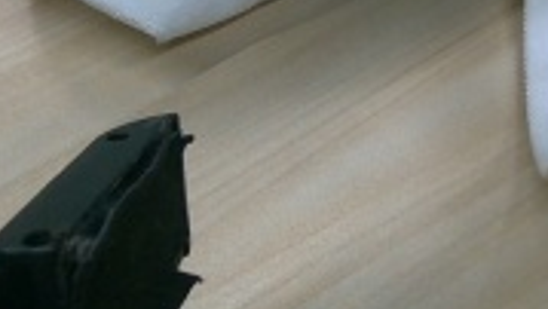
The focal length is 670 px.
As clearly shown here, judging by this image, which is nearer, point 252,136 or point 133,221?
point 133,221

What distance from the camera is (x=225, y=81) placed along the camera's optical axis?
16.6 centimetres

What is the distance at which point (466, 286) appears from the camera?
13.9cm

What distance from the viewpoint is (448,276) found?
0.140 meters

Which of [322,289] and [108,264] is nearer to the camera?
[108,264]

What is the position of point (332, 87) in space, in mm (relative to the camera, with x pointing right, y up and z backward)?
(15, 17, -162)

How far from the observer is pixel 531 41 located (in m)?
0.159

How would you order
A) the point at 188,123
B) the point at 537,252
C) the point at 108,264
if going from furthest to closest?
the point at 188,123 > the point at 537,252 > the point at 108,264

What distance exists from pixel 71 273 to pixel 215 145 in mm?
89

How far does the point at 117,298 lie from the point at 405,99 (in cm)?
9.8

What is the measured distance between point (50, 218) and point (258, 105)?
9.1cm

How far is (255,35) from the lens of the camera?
0.171 m

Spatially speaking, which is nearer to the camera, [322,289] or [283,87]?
[322,289]

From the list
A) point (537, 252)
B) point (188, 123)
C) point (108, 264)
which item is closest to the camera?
point (108, 264)

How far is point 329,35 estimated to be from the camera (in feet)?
0.554

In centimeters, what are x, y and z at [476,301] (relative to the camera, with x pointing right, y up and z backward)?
(4.3, -3.1, -13.8)

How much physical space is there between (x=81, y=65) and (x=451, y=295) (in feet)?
0.342

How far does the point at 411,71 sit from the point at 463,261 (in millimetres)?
49

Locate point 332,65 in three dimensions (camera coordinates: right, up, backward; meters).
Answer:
(0.015, 0.022, -0.165)

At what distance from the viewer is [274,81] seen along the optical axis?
16.5cm

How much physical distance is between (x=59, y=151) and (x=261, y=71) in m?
0.050

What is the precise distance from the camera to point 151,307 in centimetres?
9.0

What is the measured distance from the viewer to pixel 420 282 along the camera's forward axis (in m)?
0.141
